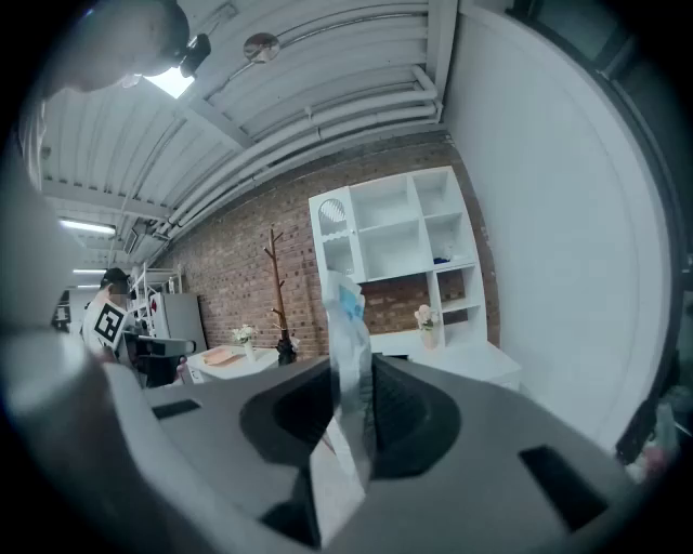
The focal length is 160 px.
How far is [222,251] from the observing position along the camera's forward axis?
1.742m

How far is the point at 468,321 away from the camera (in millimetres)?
1034

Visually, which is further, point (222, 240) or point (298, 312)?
point (222, 240)

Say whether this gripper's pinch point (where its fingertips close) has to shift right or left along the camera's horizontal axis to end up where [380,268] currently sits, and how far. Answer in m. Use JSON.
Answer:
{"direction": "right", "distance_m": 0.229}

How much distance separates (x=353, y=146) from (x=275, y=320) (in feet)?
6.222

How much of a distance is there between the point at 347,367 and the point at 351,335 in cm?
1.9

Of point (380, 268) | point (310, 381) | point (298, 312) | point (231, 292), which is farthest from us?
point (231, 292)

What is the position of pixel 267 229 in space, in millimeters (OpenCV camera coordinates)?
(-860, -473, 1561)

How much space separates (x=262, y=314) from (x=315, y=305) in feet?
2.123

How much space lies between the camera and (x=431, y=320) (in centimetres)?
88.0

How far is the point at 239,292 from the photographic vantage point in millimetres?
1657

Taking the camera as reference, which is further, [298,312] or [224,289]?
[224,289]

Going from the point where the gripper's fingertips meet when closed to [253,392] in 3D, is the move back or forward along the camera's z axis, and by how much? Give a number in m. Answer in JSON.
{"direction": "back", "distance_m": 0.055}

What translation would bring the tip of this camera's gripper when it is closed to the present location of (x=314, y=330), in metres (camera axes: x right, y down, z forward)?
(-0.324, 0.450, 1.325)

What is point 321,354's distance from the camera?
141.7 centimetres

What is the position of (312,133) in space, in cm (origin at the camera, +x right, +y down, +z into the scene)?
(-32.9, -121.3, 112.1)

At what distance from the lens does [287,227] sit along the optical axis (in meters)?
1.500

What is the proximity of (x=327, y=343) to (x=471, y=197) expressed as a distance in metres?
1.787

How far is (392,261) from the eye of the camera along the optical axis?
3.911 ft

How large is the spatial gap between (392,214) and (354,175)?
1.794ft

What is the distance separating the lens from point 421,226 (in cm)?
93.4

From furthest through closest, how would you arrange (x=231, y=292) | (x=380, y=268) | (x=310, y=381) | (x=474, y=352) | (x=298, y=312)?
1. (x=231, y=292)
2. (x=298, y=312)
3. (x=380, y=268)
4. (x=474, y=352)
5. (x=310, y=381)

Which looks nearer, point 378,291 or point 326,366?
point 326,366

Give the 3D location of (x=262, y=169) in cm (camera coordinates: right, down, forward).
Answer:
(-91.7, -110.4, 140.5)

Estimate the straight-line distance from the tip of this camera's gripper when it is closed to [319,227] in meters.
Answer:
1.050

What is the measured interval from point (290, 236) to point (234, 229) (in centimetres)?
87.1

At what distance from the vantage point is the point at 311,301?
1437mm
